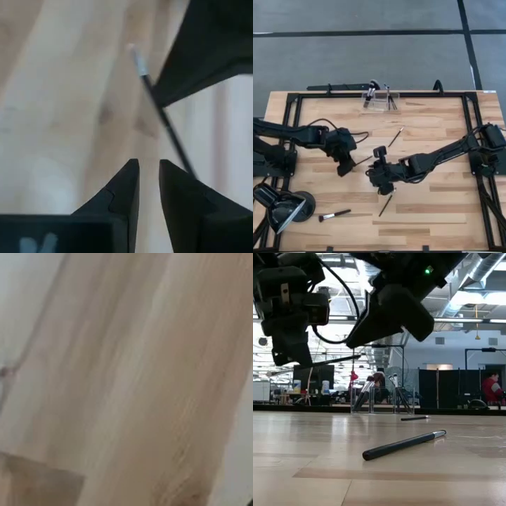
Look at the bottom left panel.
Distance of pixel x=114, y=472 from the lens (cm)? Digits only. 18.0
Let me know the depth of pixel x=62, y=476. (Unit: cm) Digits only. 17.7
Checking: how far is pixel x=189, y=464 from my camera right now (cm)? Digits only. 18.6
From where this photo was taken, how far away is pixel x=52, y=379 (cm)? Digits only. 18.0
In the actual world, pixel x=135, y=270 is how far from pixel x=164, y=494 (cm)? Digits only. 8.0
